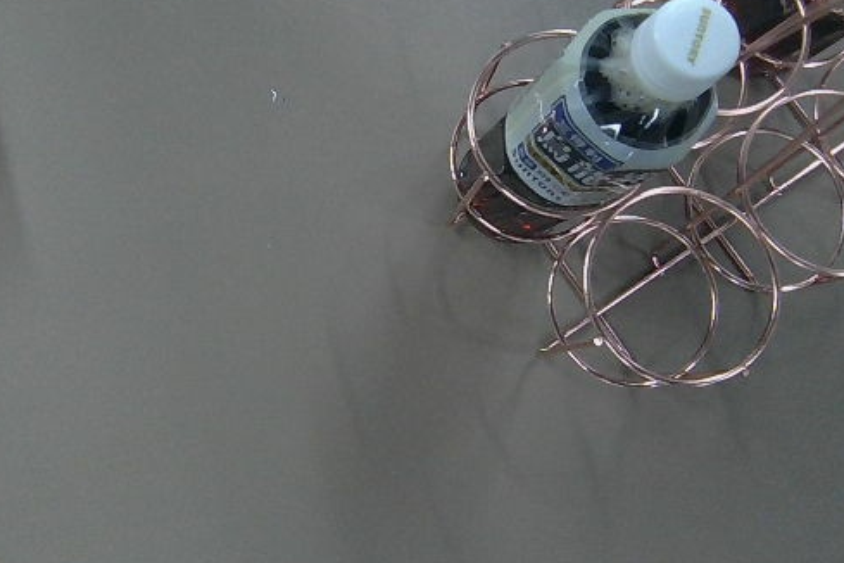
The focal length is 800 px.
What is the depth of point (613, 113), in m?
0.29
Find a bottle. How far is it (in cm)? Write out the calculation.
Position in the image: (627, 101)
Endpoints: (553, 66), (661, 168)
Size in pixels = sqrt((661 - 553)**2 + (168 - 66)**2) = 149 px
True size ~ 5.5 cm
Depth = focal length * true size / size in pixels = 800 * 5.5 / 149 = 29.5 cm
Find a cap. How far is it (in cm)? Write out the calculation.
Position in the image: (684, 47)
Endpoints: (656, 12), (711, 85)
Size in pixels = sqrt((711 - 656)**2 + (85 - 12)**2) = 91 px
True size ~ 2.9 cm
Depth = focal length * true size / size in pixels = 800 * 2.9 / 91 = 25.5 cm
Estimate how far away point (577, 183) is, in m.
0.33
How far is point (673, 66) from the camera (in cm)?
25.7
